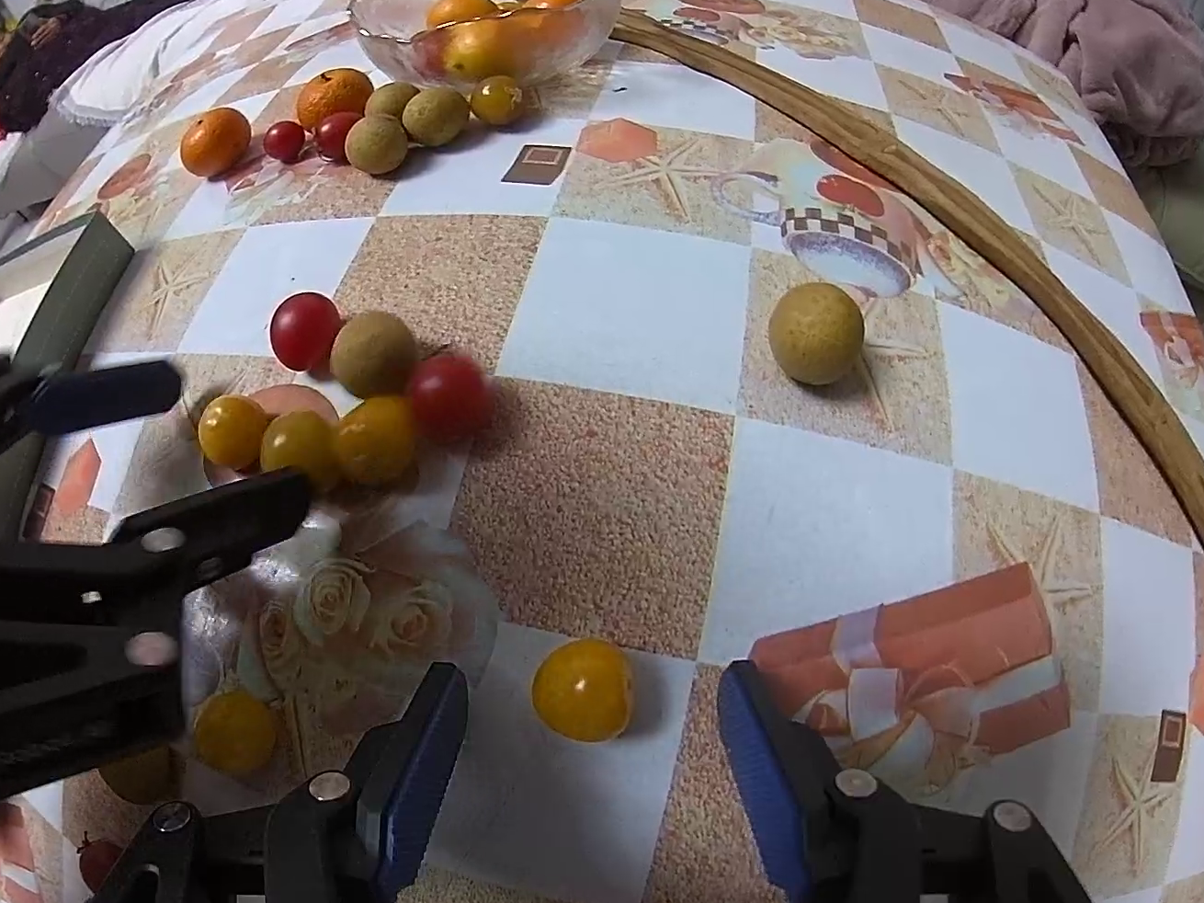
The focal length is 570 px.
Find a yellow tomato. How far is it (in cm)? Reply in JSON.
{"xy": [585, 683], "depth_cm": 10.9}
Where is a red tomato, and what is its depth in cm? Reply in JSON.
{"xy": [448, 388], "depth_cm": 13.0}
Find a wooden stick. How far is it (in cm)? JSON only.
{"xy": [861, 140], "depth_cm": 16.4}
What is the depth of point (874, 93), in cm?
18.8
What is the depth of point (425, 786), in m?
0.082
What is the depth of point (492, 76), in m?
0.170
